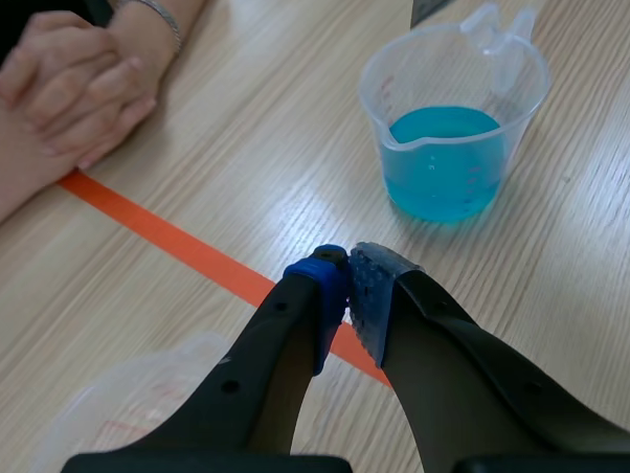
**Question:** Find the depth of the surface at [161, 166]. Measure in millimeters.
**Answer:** 347 mm

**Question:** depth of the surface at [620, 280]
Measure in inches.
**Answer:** 8.8 in

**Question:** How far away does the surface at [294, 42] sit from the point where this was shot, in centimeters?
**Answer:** 40.2 cm

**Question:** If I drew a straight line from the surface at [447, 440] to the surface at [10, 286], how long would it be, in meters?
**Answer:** 0.346 m

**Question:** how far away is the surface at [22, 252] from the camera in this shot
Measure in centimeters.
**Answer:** 32.7 cm

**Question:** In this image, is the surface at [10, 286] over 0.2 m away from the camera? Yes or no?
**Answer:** yes

